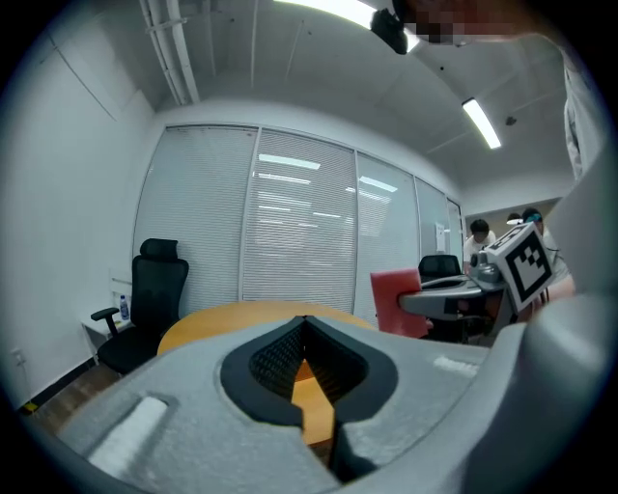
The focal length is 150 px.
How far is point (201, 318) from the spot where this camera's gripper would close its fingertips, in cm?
85.3

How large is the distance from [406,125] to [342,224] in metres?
2.731

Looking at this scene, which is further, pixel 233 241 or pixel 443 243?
pixel 443 243

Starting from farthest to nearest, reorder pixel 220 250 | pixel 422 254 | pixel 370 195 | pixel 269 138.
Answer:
pixel 422 254, pixel 370 195, pixel 269 138, pixel 220 250

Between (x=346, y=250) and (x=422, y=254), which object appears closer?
(x=346, y=250)

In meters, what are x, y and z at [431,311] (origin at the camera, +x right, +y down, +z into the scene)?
(0.144, 0.078, 0.132)

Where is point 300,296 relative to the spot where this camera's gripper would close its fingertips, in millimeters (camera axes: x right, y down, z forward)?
(-75, 428, 1194)

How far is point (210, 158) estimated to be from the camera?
3.791 feet

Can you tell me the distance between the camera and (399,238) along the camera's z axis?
5.613 ft

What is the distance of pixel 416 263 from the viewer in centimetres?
179.0

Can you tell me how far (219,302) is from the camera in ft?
3.692

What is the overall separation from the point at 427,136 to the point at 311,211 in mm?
3329

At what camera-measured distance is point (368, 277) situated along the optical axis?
4.990 feet

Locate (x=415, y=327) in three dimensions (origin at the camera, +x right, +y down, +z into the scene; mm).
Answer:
(150, 115, 160)

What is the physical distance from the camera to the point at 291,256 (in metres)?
1.308

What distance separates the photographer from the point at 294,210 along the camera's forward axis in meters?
1.349

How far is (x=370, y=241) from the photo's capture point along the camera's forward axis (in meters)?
1.564

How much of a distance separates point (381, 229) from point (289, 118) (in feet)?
5.712

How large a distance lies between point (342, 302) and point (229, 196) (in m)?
1.508

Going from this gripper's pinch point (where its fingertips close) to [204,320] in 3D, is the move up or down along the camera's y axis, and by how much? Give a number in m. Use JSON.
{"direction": "down", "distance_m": 0.347}

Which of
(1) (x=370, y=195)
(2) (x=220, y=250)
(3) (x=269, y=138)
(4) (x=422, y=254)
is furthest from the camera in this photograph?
(4) (x=422, y=254)

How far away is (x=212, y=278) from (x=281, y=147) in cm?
145.6

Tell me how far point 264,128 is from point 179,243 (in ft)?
4.745

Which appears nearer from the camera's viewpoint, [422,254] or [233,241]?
[233,241]

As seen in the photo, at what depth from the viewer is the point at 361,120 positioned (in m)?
1.732

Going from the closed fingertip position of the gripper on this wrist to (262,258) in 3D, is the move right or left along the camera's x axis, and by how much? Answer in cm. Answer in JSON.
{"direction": "left", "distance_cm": 40.8}

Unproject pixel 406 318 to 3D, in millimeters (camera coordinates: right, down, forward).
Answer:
(138, 104, 169)
